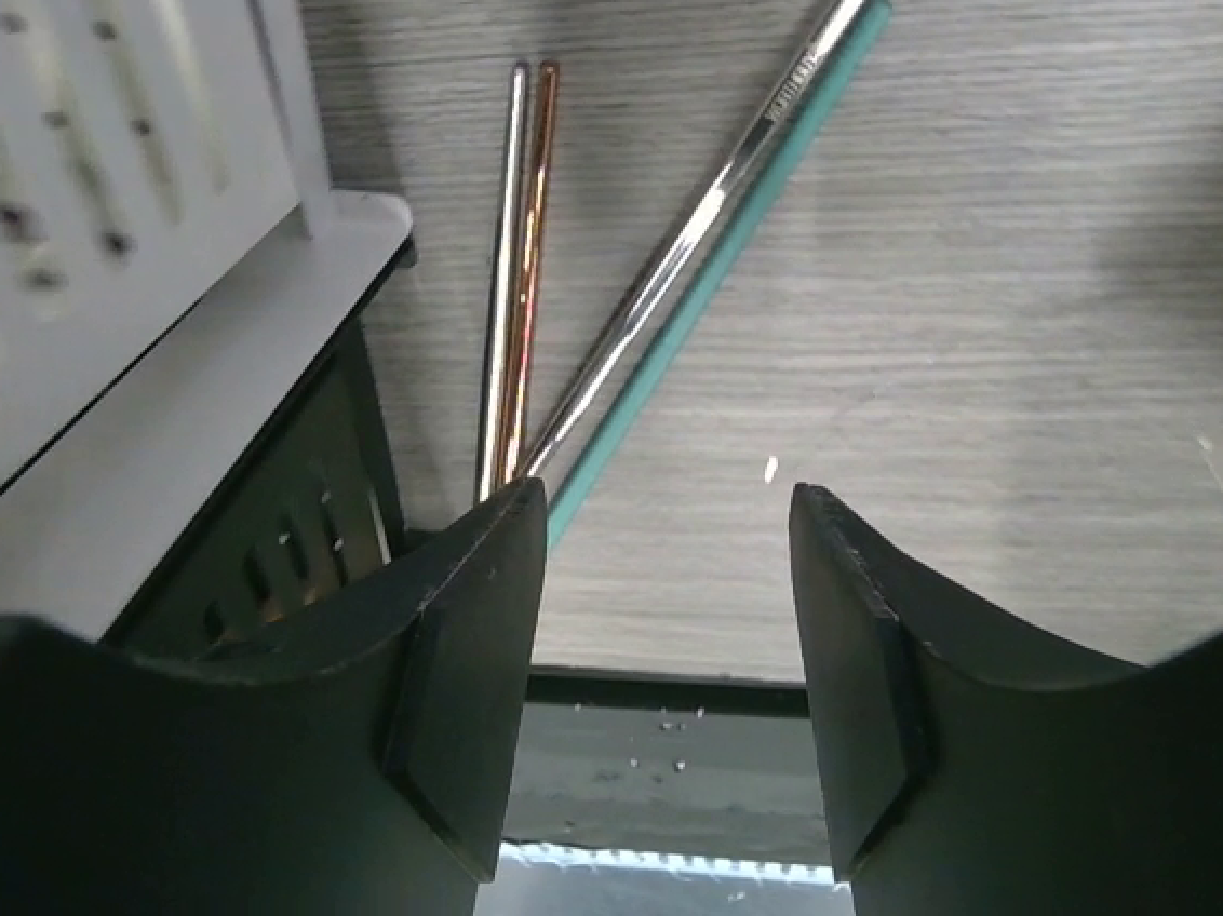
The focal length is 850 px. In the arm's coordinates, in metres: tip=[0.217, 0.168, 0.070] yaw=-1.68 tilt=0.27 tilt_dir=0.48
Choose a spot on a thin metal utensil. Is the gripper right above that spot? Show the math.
Thin metal utensil: pixel (673, 256)
Spot straight below the gripper: (707, 321)
Error right in the picture ≈ -0.008 m
Error up in the picture ≈ 0.017 m
Picture right, in the arm's axes = (cos(yaw), sin(yaw)) = (cos(-1.68), sin(-1.68)) = (-0.109, -0.994)
Picture up, in the arm's axes = (-sin(yaw), cos(yaw)) = (0.994, -0.109)
Move = error right × picture right + error up × picture up = -0.008 × (-0.109, -0.994) + 0.017 × (0.994, -0.109) = (0.018, 0.006) m
Goal = tip + move = (0.217, 0.168) + (0.018, 0.006) = (0.235, 0.174) m
Length of the move = √(0.018² + 0.006²) = 0.019 m
Lined up (within 0.02 m)? 0.019 < 0.02, so yes
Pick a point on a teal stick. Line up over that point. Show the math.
Teal stick: pixel (765, 191)
Spot straight below the gripper: (707, 321)
Error right in the picture ≈ 0.011 m
Error up in the picture ≈ 0.033 m
Picture right, in the arm's axes = (cos(yaw), sin(yaw)) = (cos(-1.68), sin(-1.68)) = (-0.109, -0.994)
Picture up, in the arm's axes = (-sin(yaw), cos(yaw)) = (0.994, -0.109)
Move = error right × picture right + error up × picture up = 0.011 × (-0.109, -0.994) + 0.033 × (0.994, -0.109) = (0.032, -0.015) m
Goal = tip + move = (0.217, 0.168) + (0.032, -0.015) = (0.249, 0.153) m
Length of the move = √(0.032² + (-0.015)²) = 0.035 m
Lined up already (within 0.02 m)? 0.035 ≥ 0.02, so no
